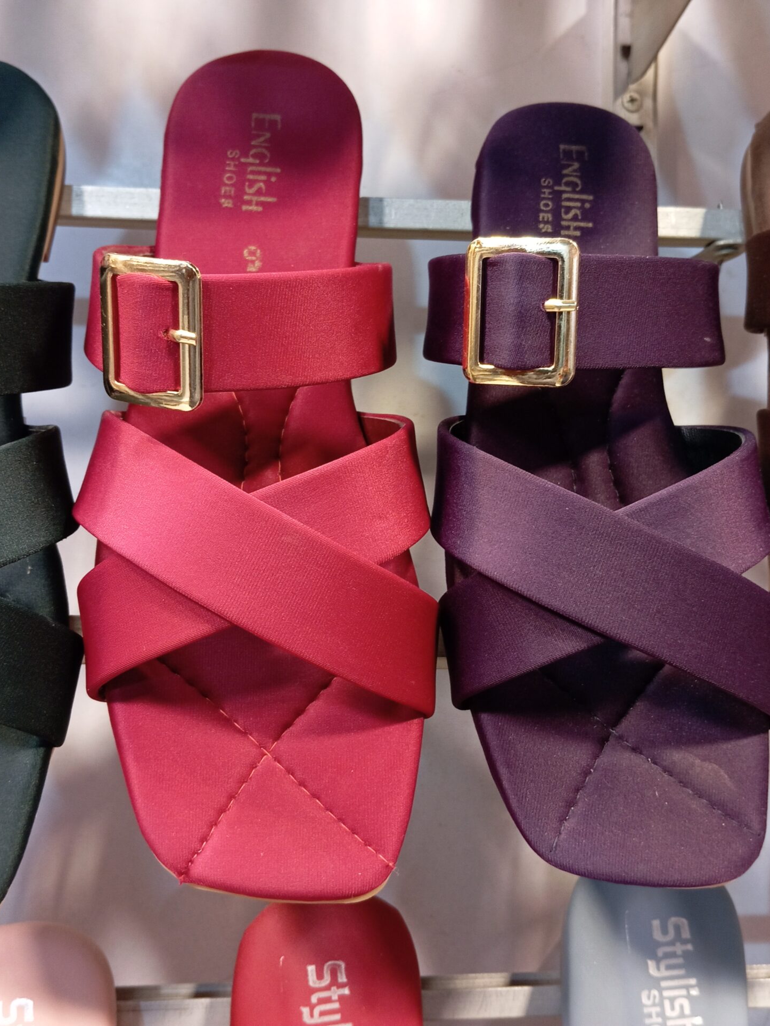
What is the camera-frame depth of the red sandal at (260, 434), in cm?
32.4
